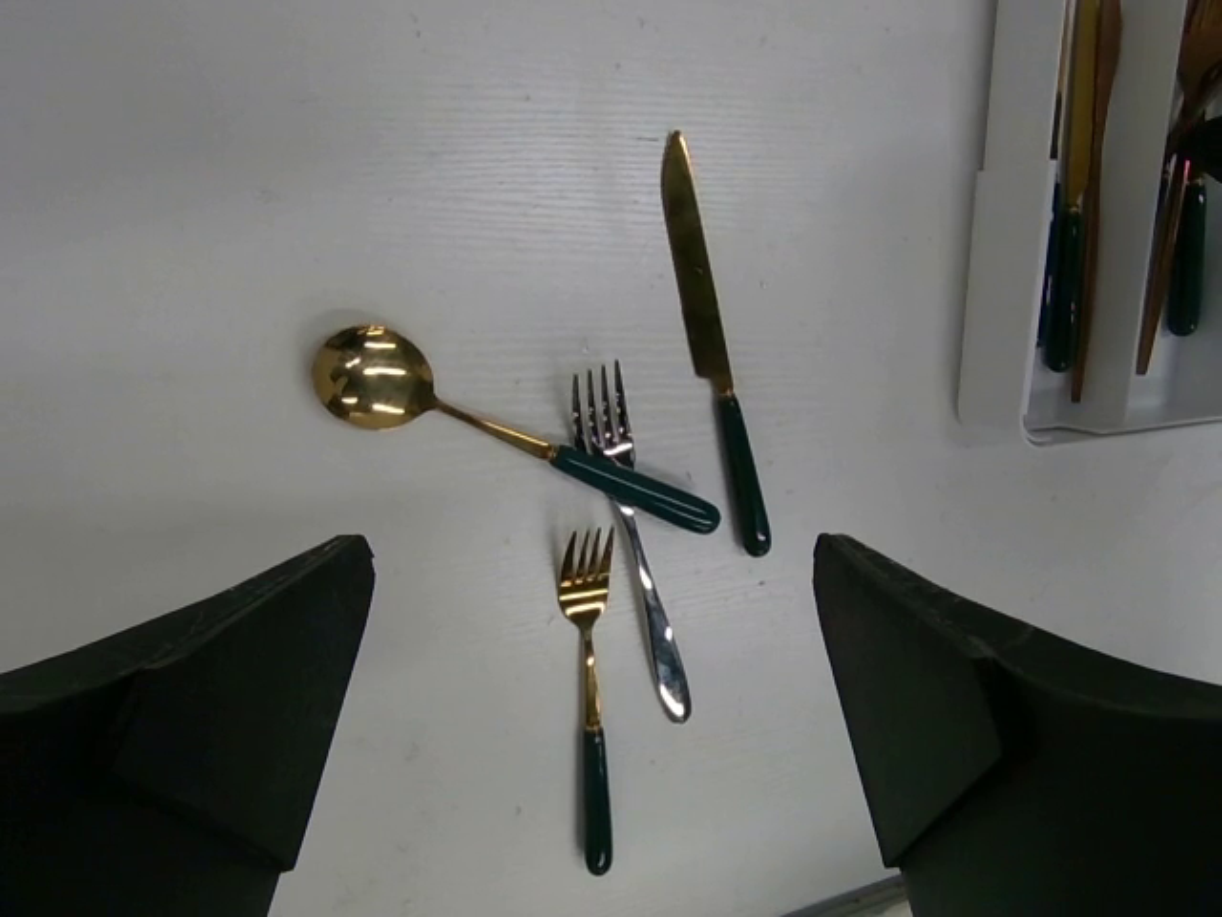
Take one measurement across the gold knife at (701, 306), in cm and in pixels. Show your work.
Actual size ≈ 18.9 cm
Opposite edges: (666, 146), (755, 555)
Size in the image = √((755 - 666)² + (555 - 146)²) = 419 px
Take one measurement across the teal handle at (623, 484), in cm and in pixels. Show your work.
Actual size ≈ 8.1 cm
Opposite edges: (555, 455), (718, 525)
Size in the image = √((718 - 555)² + (525 - 455)²) = 177 px
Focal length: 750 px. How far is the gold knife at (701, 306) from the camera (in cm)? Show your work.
Depth = focal length × actual size / size in the image = 750 × 18.9 / 419 = 33.8 cm
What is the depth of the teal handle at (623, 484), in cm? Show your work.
Depth = focal length × actual size / size in the image = 750 × 8.1 / 177 = 34.3 cm
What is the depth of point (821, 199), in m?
0.341
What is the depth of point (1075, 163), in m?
0.375
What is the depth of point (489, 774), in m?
0.351
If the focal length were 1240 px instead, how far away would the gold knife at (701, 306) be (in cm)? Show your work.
Depth = focal length × actual size / size in the image = 1240 × 18.9 / 419 = 55.9 cm
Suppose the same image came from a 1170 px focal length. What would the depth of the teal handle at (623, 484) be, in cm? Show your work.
Depth = focal length × actual size / size in the image = 1170 × 8.1 / 177 = 53.5 cm
